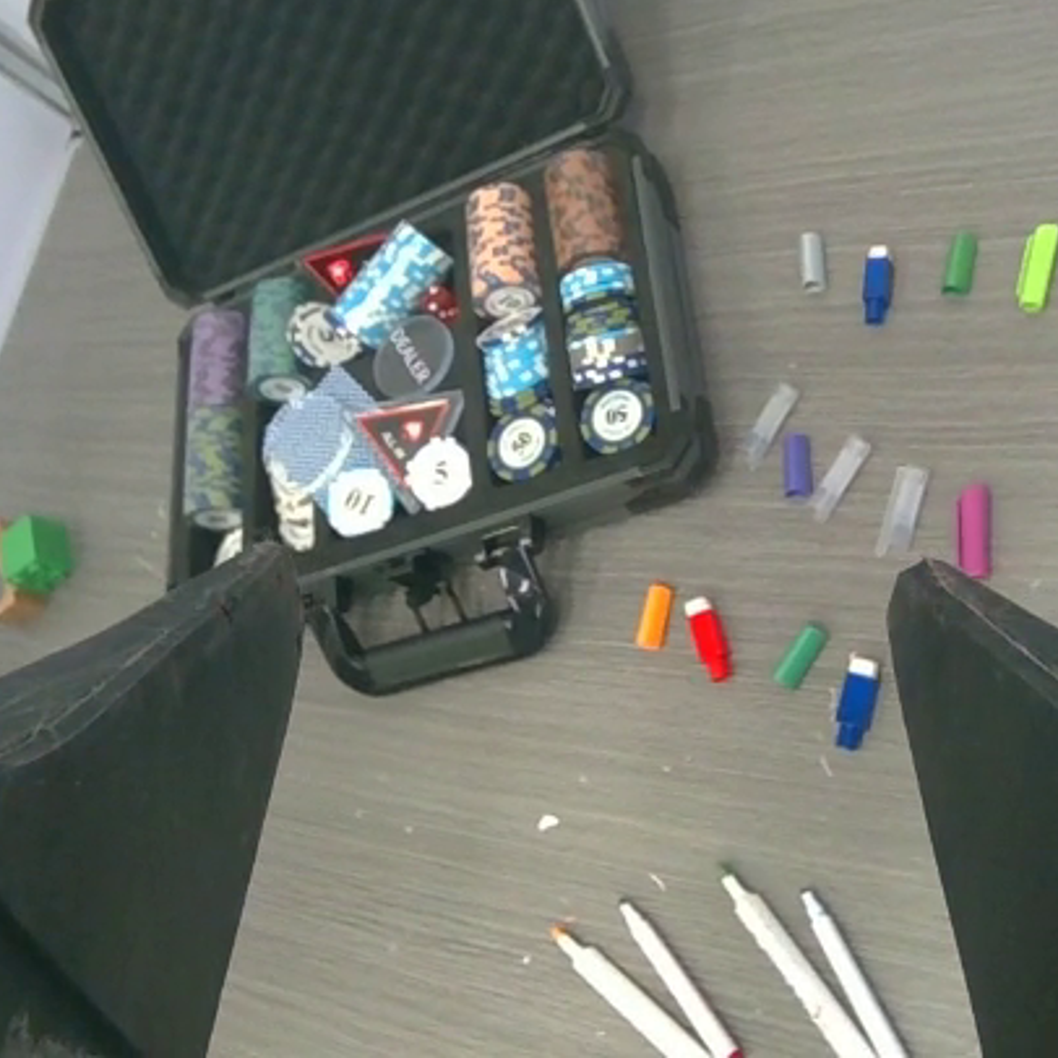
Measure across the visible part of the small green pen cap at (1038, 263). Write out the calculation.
Actual size ≈ 4.5 cm
Edge pixels: (1027, 311), (1049, 222)
Apparent size = √((1049 - 1027)² + (311 - 222)²) = 92 px
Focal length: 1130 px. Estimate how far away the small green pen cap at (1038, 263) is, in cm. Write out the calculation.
Depth = focal length × actual size / apparent size = 1130 × 4.5 / 92 = 55.3 cm
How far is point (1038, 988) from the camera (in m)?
0.100
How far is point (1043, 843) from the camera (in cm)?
9.9
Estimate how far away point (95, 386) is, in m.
0.834
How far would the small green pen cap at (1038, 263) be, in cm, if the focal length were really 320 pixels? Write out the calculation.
Depth = focal length × actual size / apparent size = 320 × 4.5 / 92 = 15.7 cm
